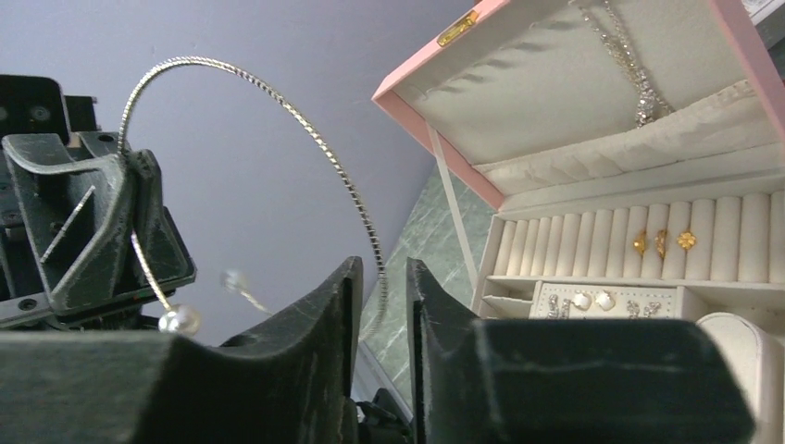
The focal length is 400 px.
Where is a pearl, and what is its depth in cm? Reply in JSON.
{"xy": [180, 321], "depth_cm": 15.9}
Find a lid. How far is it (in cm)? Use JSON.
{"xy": [516, 83], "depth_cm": 28.2}
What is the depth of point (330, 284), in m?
0.115
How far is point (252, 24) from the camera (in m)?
0.579
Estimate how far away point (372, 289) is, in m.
0.723
